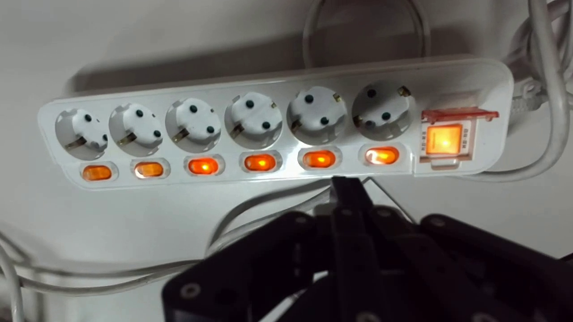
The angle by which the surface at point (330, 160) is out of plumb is 89 deg.
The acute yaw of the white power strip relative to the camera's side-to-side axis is 6 deg.
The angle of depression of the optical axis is 67 deg.
